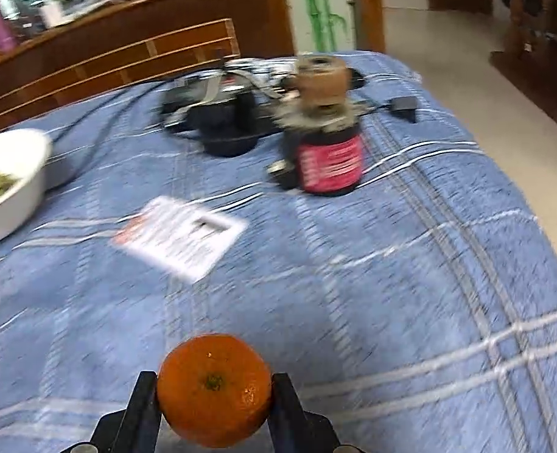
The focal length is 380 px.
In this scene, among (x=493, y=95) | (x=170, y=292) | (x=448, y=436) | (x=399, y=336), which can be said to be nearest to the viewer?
(x=448, y=436)

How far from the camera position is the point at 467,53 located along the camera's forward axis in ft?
8.463

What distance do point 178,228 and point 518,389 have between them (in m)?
0.227

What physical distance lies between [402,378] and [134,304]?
0.154 metres

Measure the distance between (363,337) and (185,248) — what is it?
0.411ft

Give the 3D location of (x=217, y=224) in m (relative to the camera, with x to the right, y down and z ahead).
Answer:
(-0.041, -0.001, 0.249)

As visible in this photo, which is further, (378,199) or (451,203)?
(378,199)

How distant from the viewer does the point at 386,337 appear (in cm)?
17.5

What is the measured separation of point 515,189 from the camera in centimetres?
21.9

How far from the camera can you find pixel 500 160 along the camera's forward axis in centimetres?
156.6

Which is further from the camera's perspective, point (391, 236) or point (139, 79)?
point (139, 79)

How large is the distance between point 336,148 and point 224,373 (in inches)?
6.70

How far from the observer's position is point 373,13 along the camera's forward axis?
86.5cm

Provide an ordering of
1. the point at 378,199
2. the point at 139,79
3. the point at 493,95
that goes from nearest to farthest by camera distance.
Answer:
the point at 378,199 < the point at 139,79 < the point at 493,95

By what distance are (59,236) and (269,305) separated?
182 mm

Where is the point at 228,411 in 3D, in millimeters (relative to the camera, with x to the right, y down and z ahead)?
(-13, 51, 94)

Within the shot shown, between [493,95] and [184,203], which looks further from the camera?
[493,95]

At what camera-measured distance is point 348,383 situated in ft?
0.527

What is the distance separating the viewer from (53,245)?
25.2 centimetres

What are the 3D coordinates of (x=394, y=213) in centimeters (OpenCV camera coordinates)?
(7.3, -1.0, 22.9)

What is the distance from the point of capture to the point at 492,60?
2503 millimetres

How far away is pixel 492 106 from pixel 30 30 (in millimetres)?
2298

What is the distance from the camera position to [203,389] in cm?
9.5
